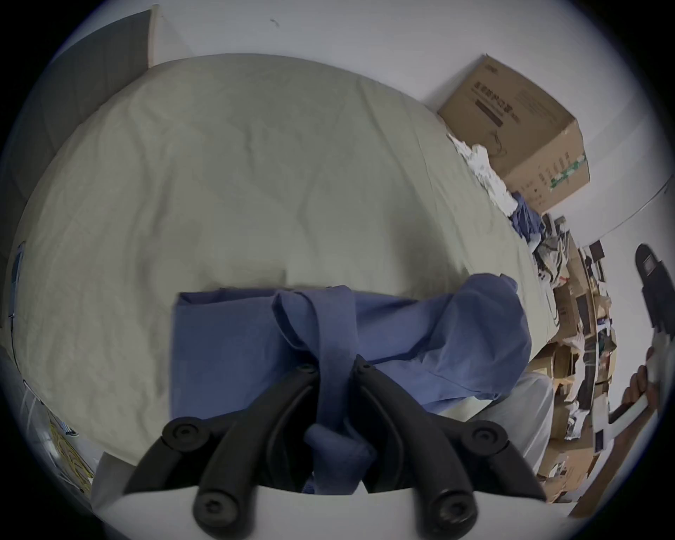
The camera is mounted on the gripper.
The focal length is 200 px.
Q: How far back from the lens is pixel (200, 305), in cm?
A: It's 14.1 cm away.
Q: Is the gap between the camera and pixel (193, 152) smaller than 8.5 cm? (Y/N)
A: N.
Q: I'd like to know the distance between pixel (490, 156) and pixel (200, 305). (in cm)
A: Just about 96.8 cm.
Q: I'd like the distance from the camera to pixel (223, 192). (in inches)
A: About 7.7 in from the camera.
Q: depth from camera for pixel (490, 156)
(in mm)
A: 557 mm from the camera.
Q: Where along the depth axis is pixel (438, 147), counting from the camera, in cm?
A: Its depth is about 48.2 cm.
